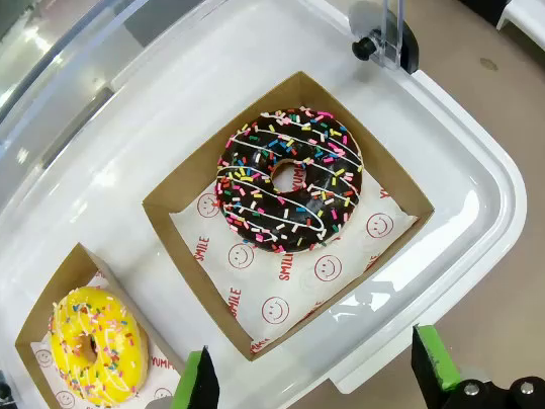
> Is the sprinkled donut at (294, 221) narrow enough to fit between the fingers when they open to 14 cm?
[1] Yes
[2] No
1
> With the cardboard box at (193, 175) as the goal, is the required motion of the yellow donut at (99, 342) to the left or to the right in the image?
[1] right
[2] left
1
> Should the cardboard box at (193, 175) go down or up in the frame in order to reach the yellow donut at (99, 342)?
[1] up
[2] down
2
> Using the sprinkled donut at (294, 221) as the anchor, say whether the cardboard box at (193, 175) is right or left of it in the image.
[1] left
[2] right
1
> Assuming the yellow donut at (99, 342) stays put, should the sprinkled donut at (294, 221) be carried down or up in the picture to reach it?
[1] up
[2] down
2
